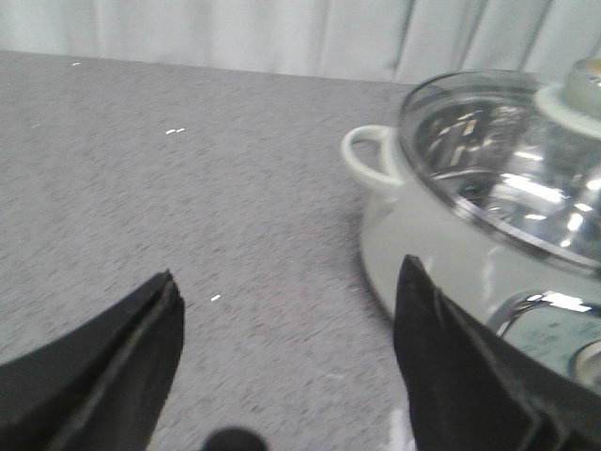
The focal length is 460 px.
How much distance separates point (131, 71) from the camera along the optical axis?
2.119 feet

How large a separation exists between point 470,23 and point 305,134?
298 mm

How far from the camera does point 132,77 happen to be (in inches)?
24.95

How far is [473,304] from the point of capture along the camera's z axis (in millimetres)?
273

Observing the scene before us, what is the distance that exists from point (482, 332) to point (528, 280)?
0.184m

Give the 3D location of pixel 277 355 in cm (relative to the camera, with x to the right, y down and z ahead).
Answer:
(-1.7, 10.8, 33.0)

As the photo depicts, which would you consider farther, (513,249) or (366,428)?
(366,428)

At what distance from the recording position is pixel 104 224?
415mm

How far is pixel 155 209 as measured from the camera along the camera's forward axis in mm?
437

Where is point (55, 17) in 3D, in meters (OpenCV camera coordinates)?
(-0.332, -0.253, 0.628)

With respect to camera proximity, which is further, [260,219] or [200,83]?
[200,83]

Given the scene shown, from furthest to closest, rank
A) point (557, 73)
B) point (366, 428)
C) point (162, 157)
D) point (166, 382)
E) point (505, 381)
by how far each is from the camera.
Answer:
point (557, 73), point (162, 157), point (366, 428), point (166, 382), point (505, 381)

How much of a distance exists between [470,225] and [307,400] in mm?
157

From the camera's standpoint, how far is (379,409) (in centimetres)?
30.7

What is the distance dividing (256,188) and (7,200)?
229mm

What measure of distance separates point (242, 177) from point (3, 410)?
432 millimetres

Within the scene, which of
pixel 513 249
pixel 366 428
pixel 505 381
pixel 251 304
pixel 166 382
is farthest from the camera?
pixel 251 304

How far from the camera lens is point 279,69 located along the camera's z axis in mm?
688

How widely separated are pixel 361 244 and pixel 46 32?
552mm

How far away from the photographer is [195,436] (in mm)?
284

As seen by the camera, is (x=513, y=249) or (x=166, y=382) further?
(x=513, y=249)

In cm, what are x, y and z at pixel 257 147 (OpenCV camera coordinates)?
(-5.1, -6.7, 53.6)

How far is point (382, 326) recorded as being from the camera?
0.358 m
